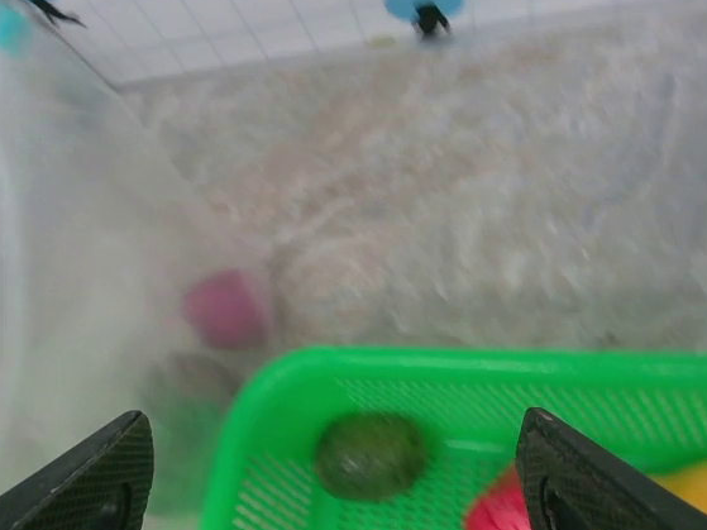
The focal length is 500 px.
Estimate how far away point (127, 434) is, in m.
0.08
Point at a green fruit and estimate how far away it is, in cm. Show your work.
Location: (371, 454)
Edges: (315, 457), (426, 457)
Apparent size = 426 − 315 = 111 px
True size ≈ 7.2 cm
Depth = focal length × true size / apparent size = 500 × 7.2 / 111 = 32.4 cm
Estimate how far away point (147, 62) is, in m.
0.76
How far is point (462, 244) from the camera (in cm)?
41.4
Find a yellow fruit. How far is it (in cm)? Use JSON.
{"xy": [696, 483], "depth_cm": 25.3}
